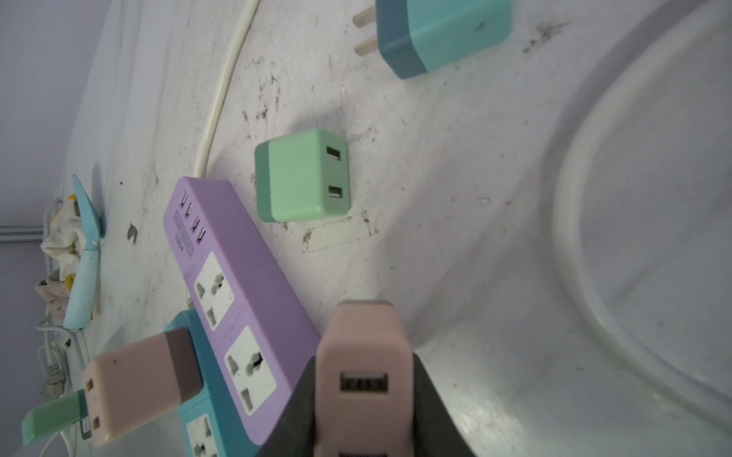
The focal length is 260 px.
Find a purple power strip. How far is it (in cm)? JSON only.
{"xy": [265, 308], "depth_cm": 14.2}
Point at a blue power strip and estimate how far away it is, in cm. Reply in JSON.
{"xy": [209, 416], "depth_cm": 15.9}
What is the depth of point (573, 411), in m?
0.09
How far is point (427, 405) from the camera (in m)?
0.07
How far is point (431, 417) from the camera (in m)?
0.07
